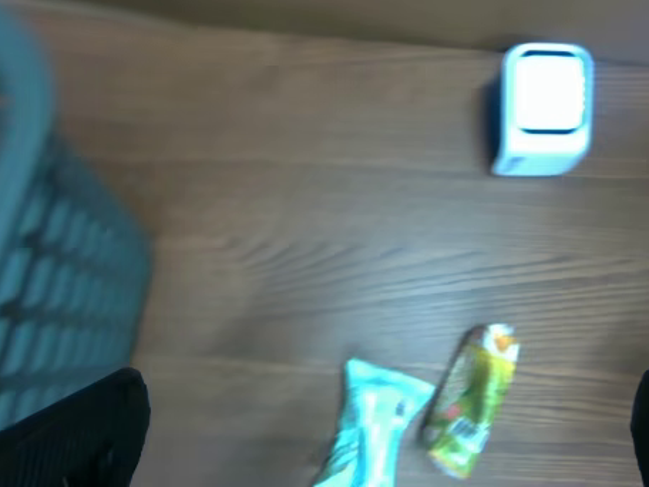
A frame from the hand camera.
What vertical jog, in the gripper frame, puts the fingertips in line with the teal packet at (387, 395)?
down 25.4 cm
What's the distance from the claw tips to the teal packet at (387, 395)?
35.7 cm
